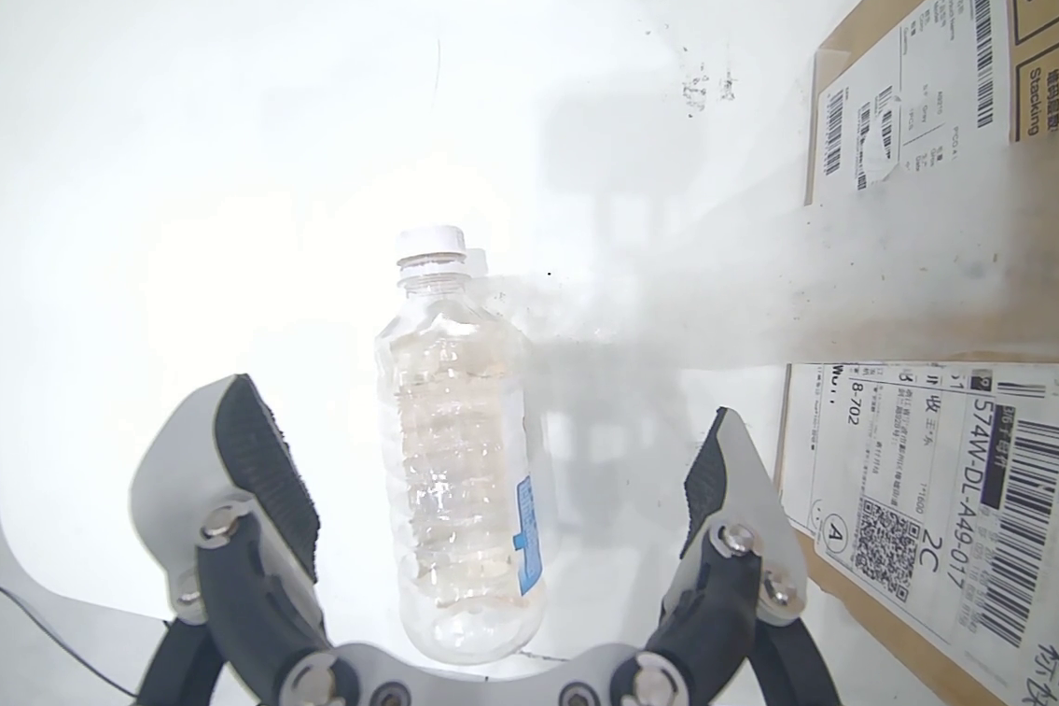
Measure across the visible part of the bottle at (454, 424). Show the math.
Real size ~ 18.0 cm
Opposite edges: (437, 226), (475, 663)
Size in the image = sqrt((475 - 437)**2 + (663 - 226)**2) = 439 px
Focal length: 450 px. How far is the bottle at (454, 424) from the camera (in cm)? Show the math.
Distance from the camera = focal length * real size / size in the image = 450 * 18.0 / 439 = 18.5 cm
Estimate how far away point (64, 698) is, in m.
1.059
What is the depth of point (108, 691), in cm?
104.4
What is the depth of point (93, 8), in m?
0.222
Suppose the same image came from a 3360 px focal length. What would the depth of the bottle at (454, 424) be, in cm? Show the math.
Distance from the camera = focal length * real size / size in the image = 3360 * 18.0 / 439 = 137.8 cm
